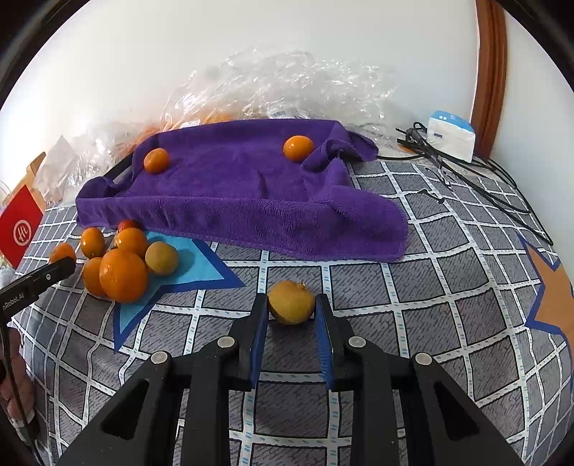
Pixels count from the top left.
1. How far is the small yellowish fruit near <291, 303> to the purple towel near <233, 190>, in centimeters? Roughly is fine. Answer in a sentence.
A straight line from the small yellowish fruit near <291, 303> to the purple towel near <233, 190> would be 14 centimetres long.
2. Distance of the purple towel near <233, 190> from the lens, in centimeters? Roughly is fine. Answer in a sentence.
Along the camera's viewing axis, the purple towel near <233, 190> is 21 centimetres out.
